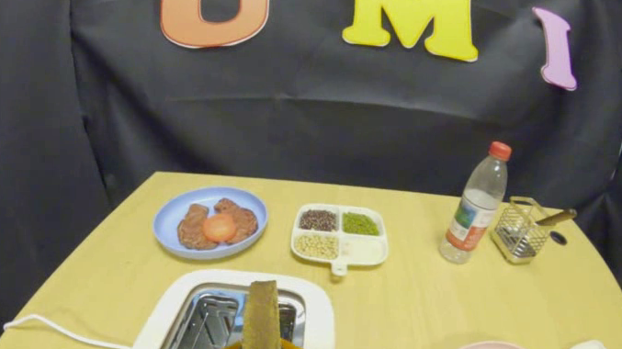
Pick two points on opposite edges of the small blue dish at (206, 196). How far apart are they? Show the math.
Physical size ≈ 20.3 cm
Edge pixels: (153, 223), (266, 223)
Size in the image = 266 − 153 = 113 px
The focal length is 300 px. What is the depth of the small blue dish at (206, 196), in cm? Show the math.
Depth = focal length × physical size ÷ size in the image = 300 × 20.3 ÷ 113 = 53.9 cm
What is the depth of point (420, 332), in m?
0.318
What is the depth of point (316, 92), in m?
0.651
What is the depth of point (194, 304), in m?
0.189
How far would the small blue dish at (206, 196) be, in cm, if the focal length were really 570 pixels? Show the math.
Depth = focal length × physical size ÷ size in the image = 570 × 20.3 ÷ 113 = 102.4 cm
